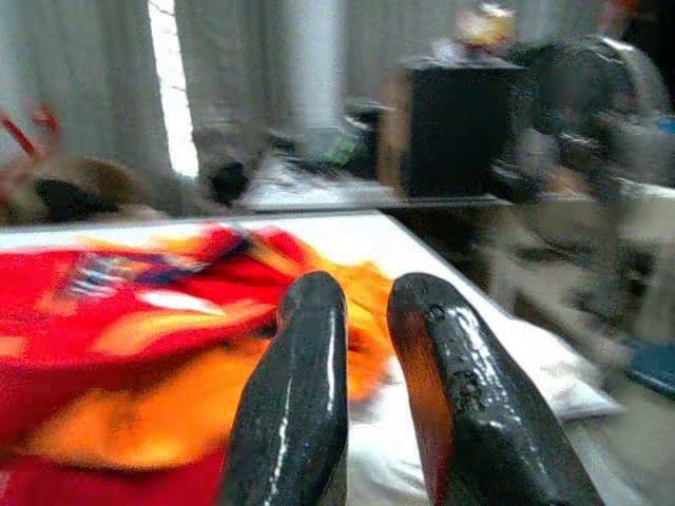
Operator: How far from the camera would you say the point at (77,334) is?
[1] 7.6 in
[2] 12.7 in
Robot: 2
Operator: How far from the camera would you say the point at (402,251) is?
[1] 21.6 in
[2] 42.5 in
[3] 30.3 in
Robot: 3
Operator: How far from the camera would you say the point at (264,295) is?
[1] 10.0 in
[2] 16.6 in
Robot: 2
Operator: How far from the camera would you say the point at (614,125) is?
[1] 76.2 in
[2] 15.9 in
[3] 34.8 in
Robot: 3
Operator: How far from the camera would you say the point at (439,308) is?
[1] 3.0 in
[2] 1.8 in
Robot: 1
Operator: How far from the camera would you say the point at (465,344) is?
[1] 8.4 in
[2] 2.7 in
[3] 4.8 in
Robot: 2
